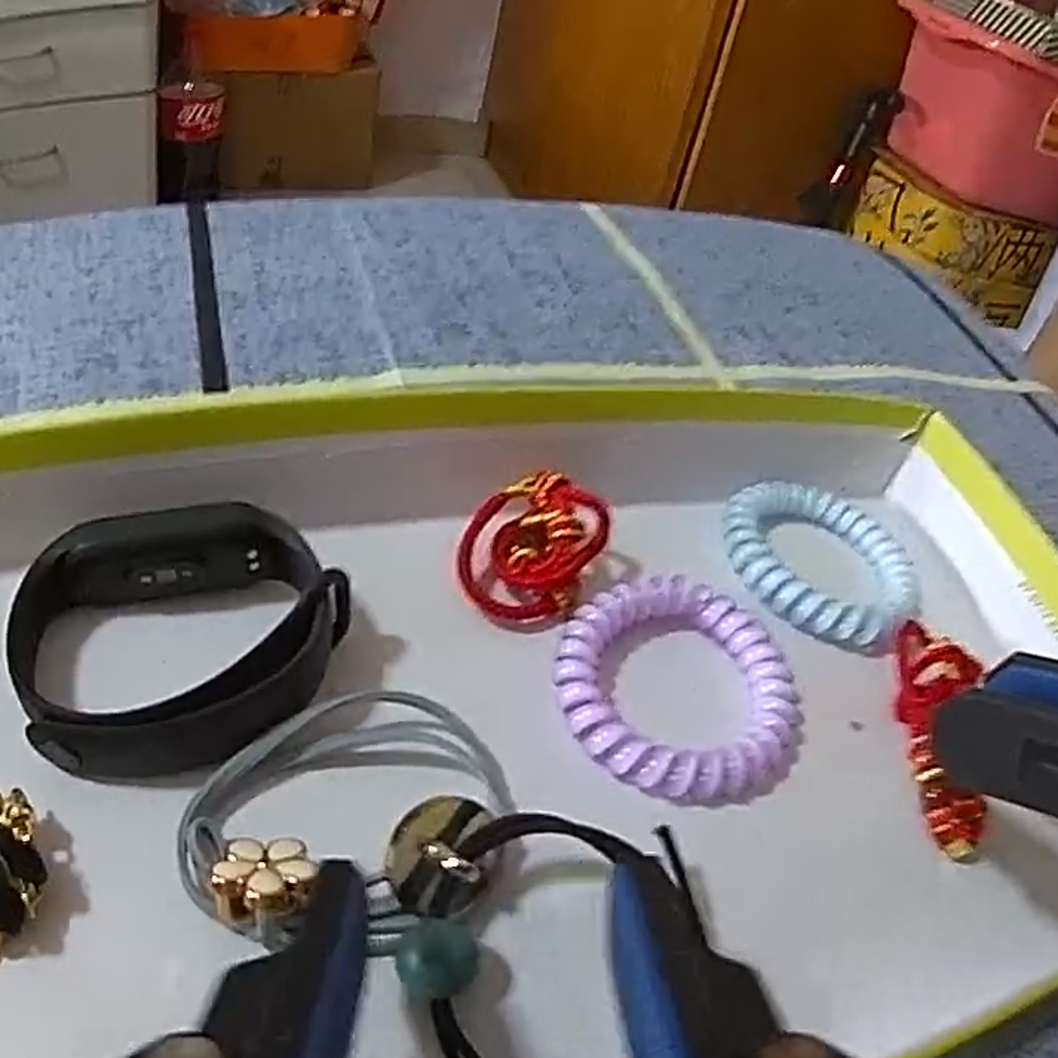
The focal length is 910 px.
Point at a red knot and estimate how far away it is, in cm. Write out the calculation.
Pixel: (533, 548)
Opposite edges: (471, 517), (583, 578)
Span in the image = √((583 − 471)² + (578 − 517)²) = 128 px
Physical span ≈ 2.9 cm
Distance from the camera = focal length × physical span ÷ span in the image = 910 × 2.9 ÷ 128 = 20.6 cm
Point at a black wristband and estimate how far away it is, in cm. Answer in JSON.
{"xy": [180, 637], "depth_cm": 17.5}
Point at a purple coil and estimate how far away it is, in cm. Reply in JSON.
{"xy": [674, 692], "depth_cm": 18.7}
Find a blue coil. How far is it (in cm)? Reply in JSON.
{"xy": [818, 540], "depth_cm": 22.8}
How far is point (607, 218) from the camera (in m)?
0.336
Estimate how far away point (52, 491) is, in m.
0.170
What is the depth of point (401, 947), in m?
0.135
